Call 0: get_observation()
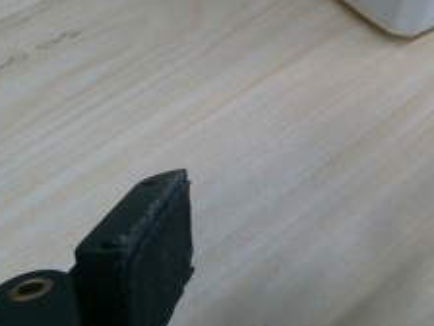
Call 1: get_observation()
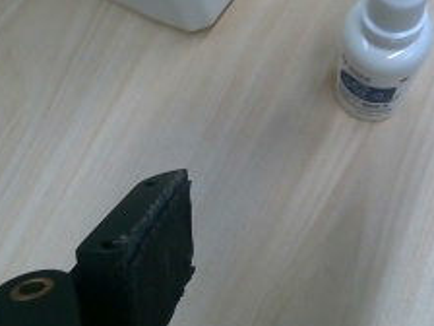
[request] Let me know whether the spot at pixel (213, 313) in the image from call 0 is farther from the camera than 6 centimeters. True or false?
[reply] true
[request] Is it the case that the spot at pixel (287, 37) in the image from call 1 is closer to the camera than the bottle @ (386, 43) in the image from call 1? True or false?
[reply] false
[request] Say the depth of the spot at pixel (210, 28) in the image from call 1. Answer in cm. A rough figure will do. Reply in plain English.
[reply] Estimated at 20 centimeters.
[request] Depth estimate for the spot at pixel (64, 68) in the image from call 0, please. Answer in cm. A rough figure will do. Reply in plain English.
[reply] Estimated at 19 centimeters.
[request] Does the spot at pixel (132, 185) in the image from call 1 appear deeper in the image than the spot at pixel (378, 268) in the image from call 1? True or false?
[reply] true
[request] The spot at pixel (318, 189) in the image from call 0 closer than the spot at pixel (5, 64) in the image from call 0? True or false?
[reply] true
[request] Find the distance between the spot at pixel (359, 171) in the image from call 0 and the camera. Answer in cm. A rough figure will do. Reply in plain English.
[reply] Looks like 15 centimeters.
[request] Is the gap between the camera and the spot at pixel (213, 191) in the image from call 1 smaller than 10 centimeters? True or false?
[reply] false
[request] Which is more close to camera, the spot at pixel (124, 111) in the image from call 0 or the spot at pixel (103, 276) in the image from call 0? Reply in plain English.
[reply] The spot at pixel (103, 276) in the image from call 0 is the nearer one.
